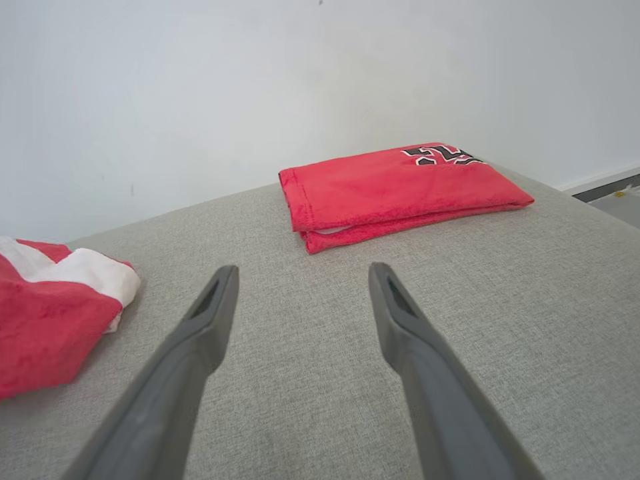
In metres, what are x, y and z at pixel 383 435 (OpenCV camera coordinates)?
(0.031, 0.095, 0.153)

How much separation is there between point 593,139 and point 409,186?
0.73m

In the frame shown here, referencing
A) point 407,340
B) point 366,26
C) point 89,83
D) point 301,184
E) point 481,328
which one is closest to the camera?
point 407,340

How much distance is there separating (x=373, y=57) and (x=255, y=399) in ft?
1.83

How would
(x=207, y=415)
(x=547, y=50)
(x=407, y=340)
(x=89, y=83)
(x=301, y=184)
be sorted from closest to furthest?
(x=407, y=340) → (x=207, y=415) → (x=301, y=184) → (x=89, y=83) → (x=547, y=50)

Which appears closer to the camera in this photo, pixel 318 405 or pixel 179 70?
pixel 318 405

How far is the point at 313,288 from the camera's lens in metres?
0.24

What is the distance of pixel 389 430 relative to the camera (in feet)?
0.51

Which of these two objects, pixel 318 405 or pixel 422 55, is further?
pixel 422 55

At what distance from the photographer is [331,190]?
30.4cm

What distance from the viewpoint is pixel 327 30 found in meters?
0.53

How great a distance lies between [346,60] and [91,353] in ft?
1.76

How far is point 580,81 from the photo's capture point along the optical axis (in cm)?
67.5

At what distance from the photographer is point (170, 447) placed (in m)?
0.06

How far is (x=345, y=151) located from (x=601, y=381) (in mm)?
525

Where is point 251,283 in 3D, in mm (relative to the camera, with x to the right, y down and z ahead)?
(-54, 34, 252)

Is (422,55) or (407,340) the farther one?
(422,55)

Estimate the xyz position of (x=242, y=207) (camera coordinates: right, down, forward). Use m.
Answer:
(-0.092, -0.038, 0.387)

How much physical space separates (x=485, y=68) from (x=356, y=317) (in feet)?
1.99

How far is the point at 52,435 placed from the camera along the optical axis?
16.9cm

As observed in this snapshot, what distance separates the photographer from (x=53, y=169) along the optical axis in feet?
1.68

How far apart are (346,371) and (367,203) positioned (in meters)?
0.15

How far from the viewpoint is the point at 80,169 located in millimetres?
522
